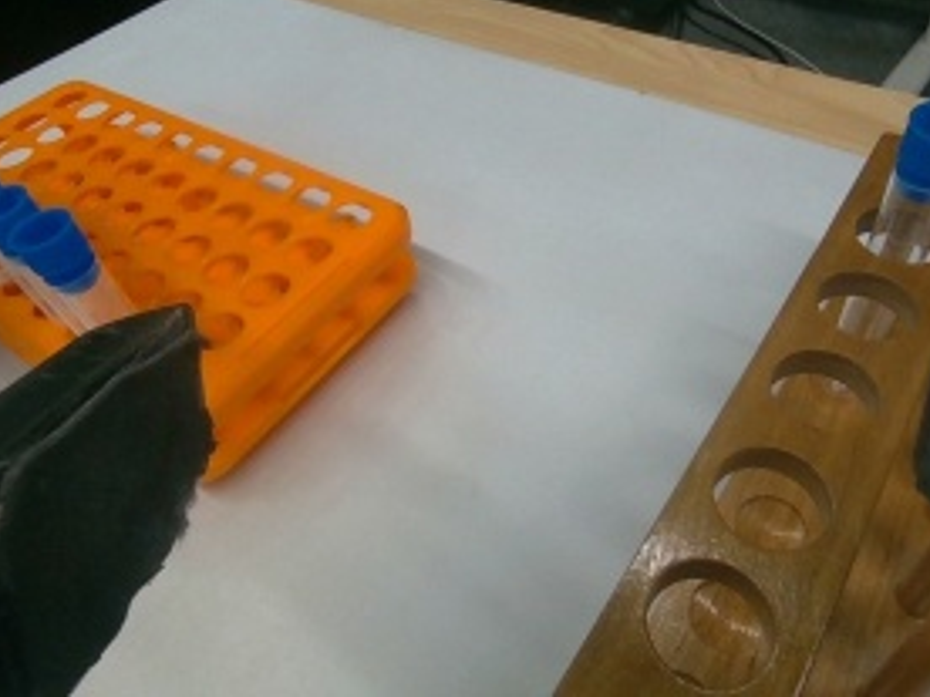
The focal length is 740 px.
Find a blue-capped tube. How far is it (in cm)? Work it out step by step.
Position in the image: (52, 247)
Opposite edges: (48, 287), (92, 256)
Apparent size = √((92 − 48)² + (287 − 256)²) = 54 px
Physical size ≈ 1.4 cm
Distance = focal length × physical size / apparent size = 740 × 1.4 / 54 = 19.2 cm
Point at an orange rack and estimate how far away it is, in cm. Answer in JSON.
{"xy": [240, 234], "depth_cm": 28.5}
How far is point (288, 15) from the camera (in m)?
0.535
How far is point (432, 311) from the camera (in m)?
0.311
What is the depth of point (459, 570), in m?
0.231
